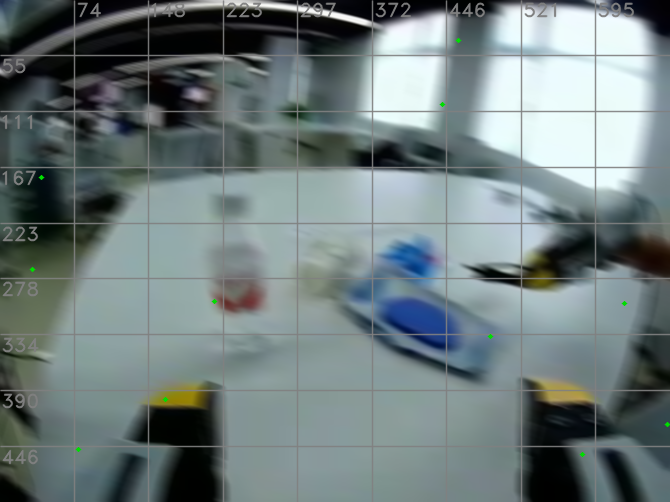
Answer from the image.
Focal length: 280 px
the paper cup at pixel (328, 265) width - 5.9 cm
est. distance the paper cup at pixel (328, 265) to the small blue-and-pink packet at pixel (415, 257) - 18.2 cm
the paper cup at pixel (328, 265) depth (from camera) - 38.7 cm
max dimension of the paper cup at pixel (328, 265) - 10.3 cm
